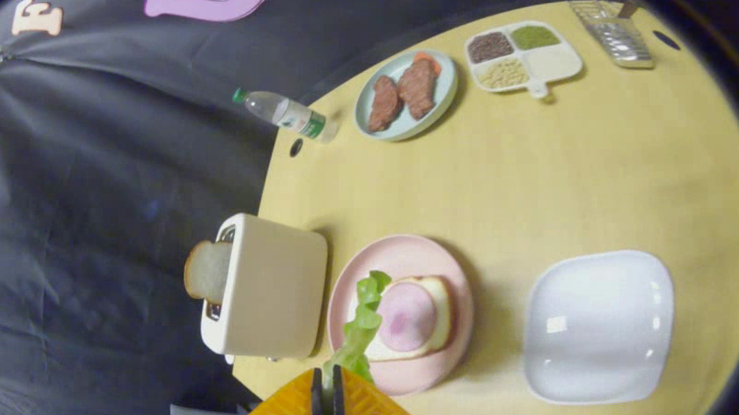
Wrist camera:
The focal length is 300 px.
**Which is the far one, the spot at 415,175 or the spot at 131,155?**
The more distant is the spot at 131,155.

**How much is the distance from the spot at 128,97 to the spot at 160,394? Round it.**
Around 118 cm.

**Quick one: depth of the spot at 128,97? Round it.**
It's 69 cm away.

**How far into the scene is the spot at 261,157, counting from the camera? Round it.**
Estimated at 100 cm.

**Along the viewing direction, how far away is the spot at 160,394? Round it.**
Somewhere near 66 cm.

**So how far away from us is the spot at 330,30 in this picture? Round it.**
Roughly 61 cm.

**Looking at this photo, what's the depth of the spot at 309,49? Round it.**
Roughly 68 cm from the viewpoint.

